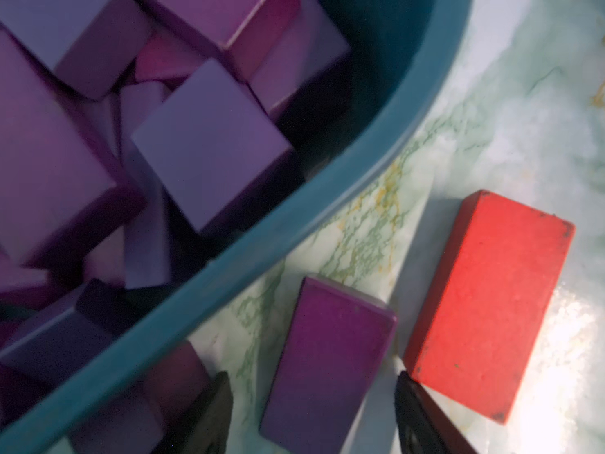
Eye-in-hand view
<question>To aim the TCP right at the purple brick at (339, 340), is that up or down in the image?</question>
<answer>up</answer>
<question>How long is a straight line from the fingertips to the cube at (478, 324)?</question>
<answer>about 58 mm</answer>
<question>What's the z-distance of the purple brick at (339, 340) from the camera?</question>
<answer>about 84 mm</answer>
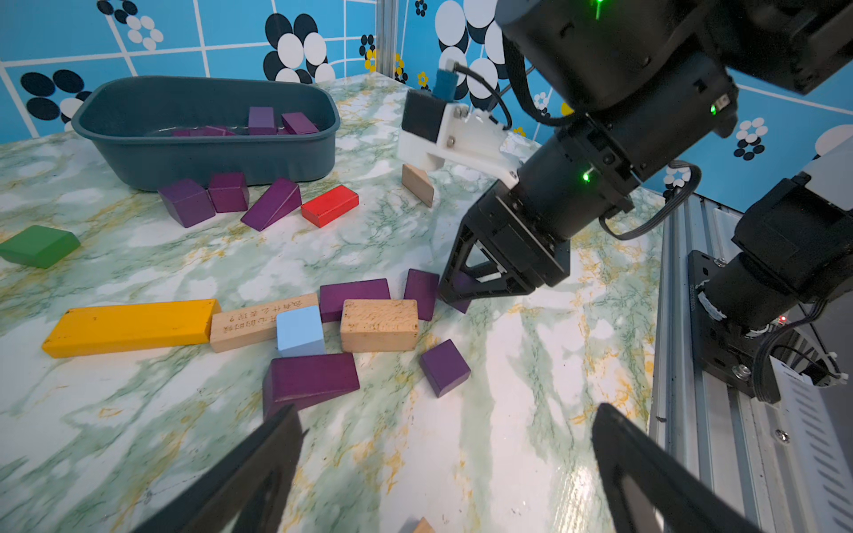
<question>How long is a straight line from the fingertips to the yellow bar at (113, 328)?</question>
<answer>about 258 mm</answer>
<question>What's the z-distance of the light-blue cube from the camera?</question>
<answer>about 223 mm</answer>
